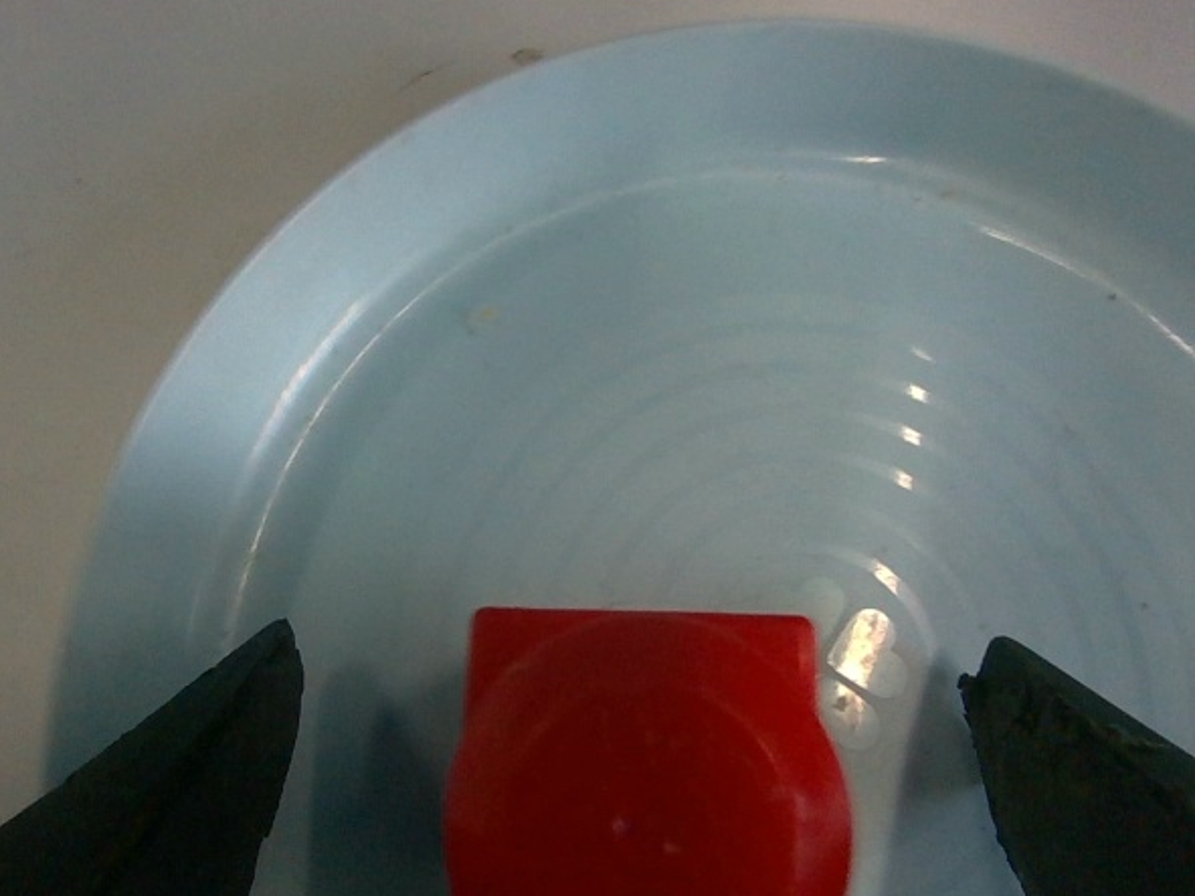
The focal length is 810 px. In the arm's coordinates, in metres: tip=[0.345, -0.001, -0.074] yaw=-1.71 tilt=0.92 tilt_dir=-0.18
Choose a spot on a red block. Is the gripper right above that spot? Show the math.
Red block: at (648, 773)
Going straight down, the gripper lands at: (635, 653)
Error right in the picture ≈ -0.003 m
Error up in the picture ≈ -0.015 m
Picture right, in the arm's axes = (cos(yaw), sin(yaw)) = (cos(-1.71), sin(-1.71)) = (-0.139, -0.990)
Picture up, in the arm's axes = (-sin(yaw), cos(yaw)) = (0.990, -0.139)
Move = error right * picture right + error up * picture up = -0.003 * (-0.139, -0.990) + (-0.015) * (0.990, -0.139) = (-0.014, 0.005) m
Target = tip + move = (0.345, -0.001) + (-0.014, 0.005) = (0.331, 0.004) m
Distance to move = sqrt((-0.014)^2 + 0.005^2) = 0.015 m
Lined up (within 0.02 m)? 0.015 < 0.02, so yes
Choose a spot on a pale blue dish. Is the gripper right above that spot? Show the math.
Pale blue dish: at (267, 435)
Going straight down, the gripper lands at: (635, 653)
Error right in the picture ≈ -0.052 m
Error up in the picture ≈ 0.030 m
Picture right, in the arm's axes = (cos(yaw), sin(yaw)) = (cos(-1.71), sin(-1.71)) = (-0.139, -0.990)
Picture up, in the arm's axes = (-sin(yaw), cos(yaw)) = (0.990, -0.139)
Move = error right * picture right + error up * picture up = -0.052 * (-0.139, -0.990) + 0.030 * (0.990, -0.139) = (0.037, 0.047) m
Target = tip + move = (0.345, -0.001) + (0.037, 0.047) = (0.382, 0.046) m
Distance to move = sqrt(0.037^2 + 0.047^2) = 0.060 m
Lined up (within 0.02 m)? 0.060 >= 0.02, so no
